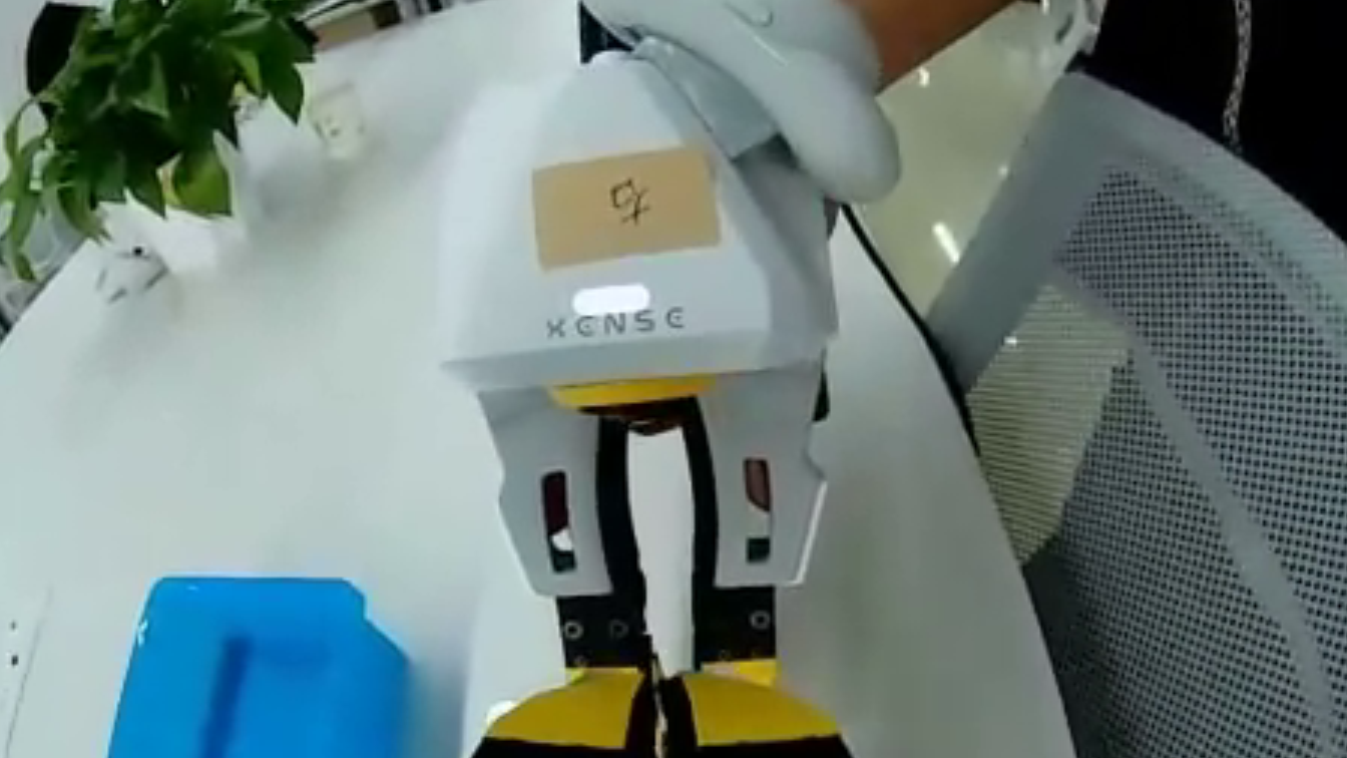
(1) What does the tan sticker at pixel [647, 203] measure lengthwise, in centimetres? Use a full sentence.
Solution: Taking its longest dimension, the tan sticker at pixel [647, 203] measures about 2.4 cm.
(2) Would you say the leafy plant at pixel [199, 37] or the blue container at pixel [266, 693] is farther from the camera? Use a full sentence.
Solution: Of the leafy plant at pixel [199, 37] and the blue container at pixel [266, 693], the one sitting further away is the leafy plant.
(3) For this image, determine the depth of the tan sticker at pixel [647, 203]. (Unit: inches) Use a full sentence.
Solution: From where the picture was taken, the tan sticker at pixel [647, 203] is about 3.3 in away.
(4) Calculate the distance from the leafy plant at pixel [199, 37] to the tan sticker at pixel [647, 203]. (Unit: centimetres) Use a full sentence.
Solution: In the real scene, the leafy plant at pixel [199, 37] and the tan sticker at pixel [647, 203] are separated by 56.9 cm, point to point.
